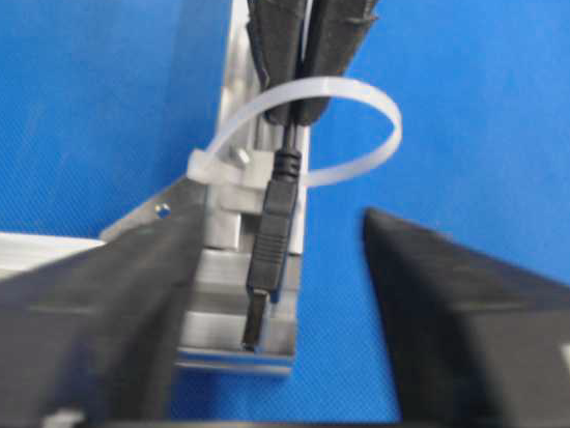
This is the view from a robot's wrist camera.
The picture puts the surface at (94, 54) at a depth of 0.243 meters.
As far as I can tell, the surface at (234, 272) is 0.184 meters from the camera.
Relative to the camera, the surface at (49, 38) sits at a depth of 0.244 meters.
